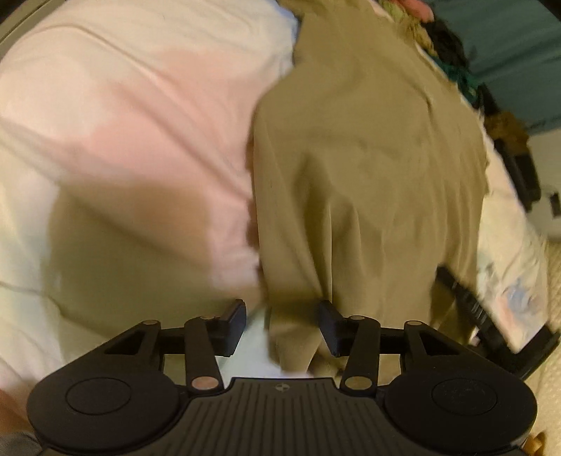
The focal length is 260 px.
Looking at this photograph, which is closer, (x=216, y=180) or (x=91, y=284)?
(x=91, y=284)

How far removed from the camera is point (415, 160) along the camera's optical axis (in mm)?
283

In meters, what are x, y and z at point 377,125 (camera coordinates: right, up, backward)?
(0.104, 0.131, -0.251)

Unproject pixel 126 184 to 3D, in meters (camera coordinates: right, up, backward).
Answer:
(-0.097, 0.038, -0.137)

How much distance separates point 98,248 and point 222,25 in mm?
226

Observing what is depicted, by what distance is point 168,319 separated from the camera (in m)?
0.145

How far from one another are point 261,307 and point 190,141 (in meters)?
0.123

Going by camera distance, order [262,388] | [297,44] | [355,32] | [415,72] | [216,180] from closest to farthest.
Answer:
[262,388]
[216,180]
[297,44]
[355,32]
[415,72]

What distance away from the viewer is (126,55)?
0.131 metres

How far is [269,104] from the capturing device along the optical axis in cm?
19.3

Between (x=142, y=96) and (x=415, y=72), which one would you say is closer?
(x=142, y=96)

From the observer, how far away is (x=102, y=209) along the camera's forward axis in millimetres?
130

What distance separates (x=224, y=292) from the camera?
0.543 feet

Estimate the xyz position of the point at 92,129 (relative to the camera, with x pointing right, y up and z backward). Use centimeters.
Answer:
(-12.3, 7.5, -12.3)

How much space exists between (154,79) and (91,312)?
0.163 m

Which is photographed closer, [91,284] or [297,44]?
[91,284]

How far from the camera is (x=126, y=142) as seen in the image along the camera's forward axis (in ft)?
0.445

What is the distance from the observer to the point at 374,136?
9.64 inches

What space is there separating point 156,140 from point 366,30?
385 mm

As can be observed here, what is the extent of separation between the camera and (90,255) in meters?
0.125

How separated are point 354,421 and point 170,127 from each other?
0.181m

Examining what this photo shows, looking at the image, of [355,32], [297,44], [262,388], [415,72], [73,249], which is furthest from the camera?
[415,72]

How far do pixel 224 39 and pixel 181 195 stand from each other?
0.158 m
